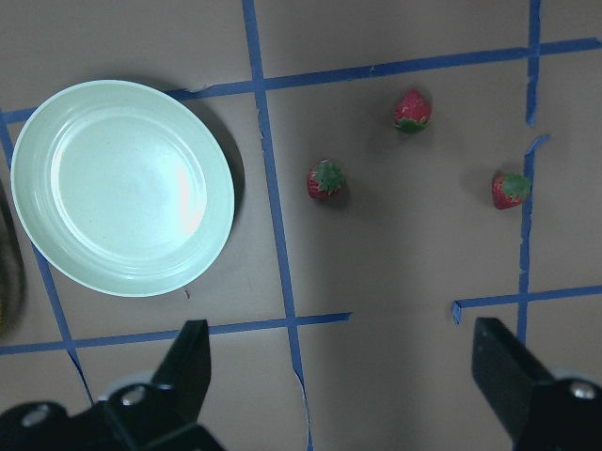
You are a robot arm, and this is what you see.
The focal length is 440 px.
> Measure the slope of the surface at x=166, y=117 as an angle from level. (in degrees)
22°
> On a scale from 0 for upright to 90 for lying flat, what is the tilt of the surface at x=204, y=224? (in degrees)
69°
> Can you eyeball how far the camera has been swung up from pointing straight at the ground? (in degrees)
18°
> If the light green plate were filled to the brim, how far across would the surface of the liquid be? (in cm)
18.6 cm
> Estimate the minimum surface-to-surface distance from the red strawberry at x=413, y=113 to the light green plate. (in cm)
14.8 cm
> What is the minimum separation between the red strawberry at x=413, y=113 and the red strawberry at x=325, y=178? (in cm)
5.9 cm
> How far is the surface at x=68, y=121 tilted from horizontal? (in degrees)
25°
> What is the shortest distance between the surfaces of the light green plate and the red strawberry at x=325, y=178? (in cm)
6.6 cm
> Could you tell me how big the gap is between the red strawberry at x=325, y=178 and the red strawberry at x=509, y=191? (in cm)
13.4 cm
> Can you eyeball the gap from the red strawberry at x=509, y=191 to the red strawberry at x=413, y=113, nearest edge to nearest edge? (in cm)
8.5 cm
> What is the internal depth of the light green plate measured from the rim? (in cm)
1.8 cm
